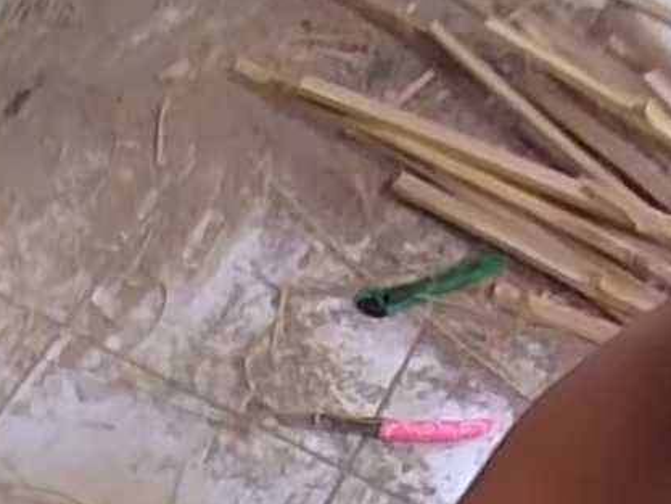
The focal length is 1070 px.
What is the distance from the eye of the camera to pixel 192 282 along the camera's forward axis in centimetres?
103.8

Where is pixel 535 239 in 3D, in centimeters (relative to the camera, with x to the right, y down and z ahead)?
(18.3, -1.0, 108.2)

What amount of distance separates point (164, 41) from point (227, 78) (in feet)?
0.330

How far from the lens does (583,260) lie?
106.9 centimetres

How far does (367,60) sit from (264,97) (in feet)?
0.409

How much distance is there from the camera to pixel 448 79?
120.9cm

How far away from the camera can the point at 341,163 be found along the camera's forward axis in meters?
1.121

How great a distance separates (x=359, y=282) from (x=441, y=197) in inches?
4.64

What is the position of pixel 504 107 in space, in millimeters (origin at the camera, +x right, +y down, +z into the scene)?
(167, -147, 1177)

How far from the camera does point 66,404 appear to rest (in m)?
0.945

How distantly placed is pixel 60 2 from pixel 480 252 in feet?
1.880

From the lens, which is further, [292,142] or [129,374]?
[292,142]

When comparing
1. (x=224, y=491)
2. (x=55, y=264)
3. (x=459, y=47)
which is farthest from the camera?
(x=459, y=47)

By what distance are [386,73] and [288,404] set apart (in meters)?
0.417

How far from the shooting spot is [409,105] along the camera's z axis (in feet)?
3.881

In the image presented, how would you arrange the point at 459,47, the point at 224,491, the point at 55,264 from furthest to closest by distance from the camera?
1. the point at 459,47
2. the point at 55,264
3. the point at 224,491

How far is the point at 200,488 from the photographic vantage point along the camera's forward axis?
3.020 feet

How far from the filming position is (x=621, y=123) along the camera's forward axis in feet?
3.701

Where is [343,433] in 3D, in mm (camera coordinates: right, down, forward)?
(6, 162, 966)

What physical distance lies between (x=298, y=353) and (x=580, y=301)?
0.866 feet

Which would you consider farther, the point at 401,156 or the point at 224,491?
the point at 401,156

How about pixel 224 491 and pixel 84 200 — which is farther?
pixel 84 200

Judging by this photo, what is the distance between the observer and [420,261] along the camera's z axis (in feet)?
3.552
